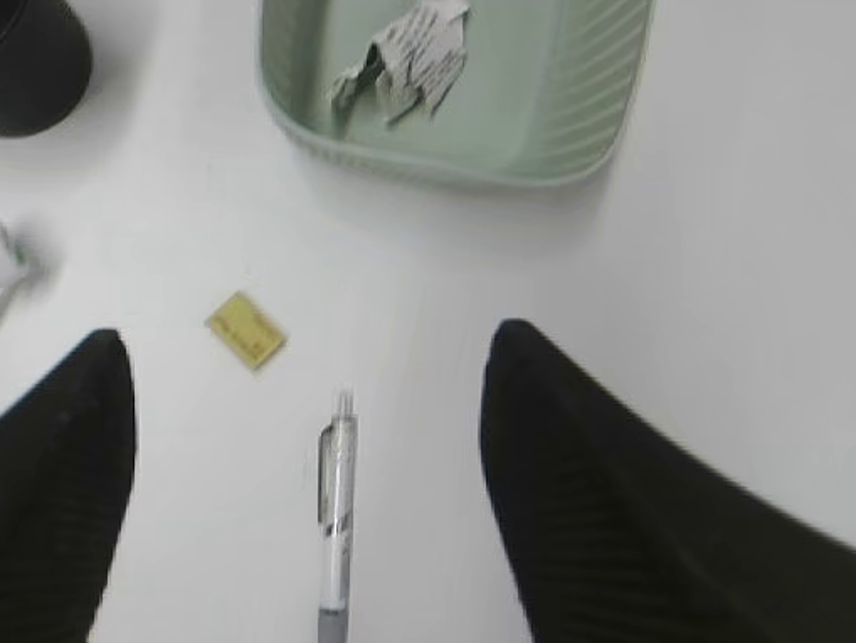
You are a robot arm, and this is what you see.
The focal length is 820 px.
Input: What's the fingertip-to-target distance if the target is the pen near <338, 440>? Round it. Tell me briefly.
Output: The pen near <338, 440> is located 26 centimetres from the end effector's fingertips.
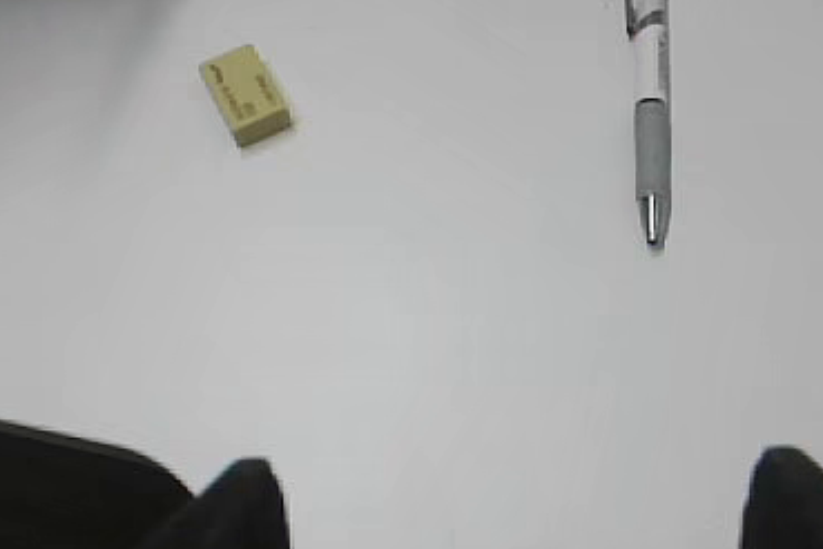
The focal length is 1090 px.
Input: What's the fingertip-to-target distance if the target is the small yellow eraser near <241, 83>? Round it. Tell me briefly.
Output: The small yellow eraser near <241, 83> is located 30 centimetres from the end effector's fingertips.
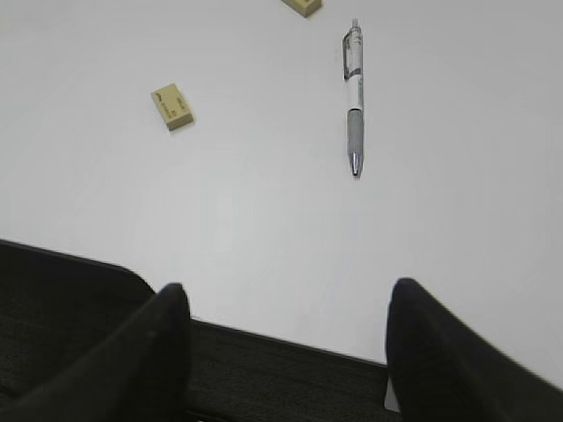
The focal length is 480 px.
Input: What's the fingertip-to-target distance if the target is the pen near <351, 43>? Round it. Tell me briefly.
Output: The pen near <351, 43> is located 33 centimetres from the end effector's fingertips.
